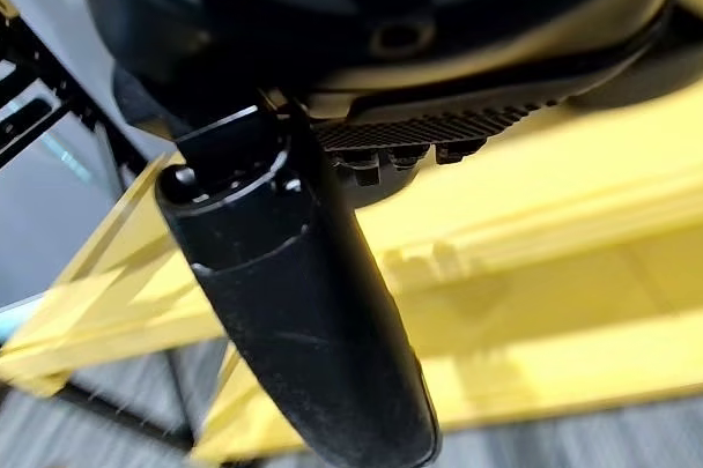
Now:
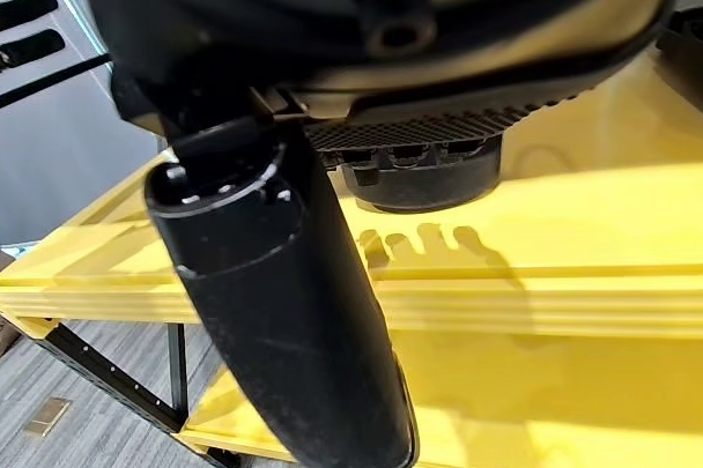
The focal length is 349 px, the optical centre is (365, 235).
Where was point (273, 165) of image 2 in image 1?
moved
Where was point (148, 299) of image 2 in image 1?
[155, 329]
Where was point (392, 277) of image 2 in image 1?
hidden
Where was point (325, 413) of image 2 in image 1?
on the gripper
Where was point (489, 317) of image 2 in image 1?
[422, 280]
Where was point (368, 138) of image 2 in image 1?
on the gripper
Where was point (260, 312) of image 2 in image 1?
on the gripper
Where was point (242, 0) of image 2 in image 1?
on the gripper
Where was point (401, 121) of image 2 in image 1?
on the gripper
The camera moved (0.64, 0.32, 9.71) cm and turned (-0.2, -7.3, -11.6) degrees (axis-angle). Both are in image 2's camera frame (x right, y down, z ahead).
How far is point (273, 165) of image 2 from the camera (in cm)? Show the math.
In image 1: it moved, so can't triangulate
Depth ~ 6.2 cm
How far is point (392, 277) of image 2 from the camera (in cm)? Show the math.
In image 1: hidden, so can't triangulate
Depth ~ 24.5 cm
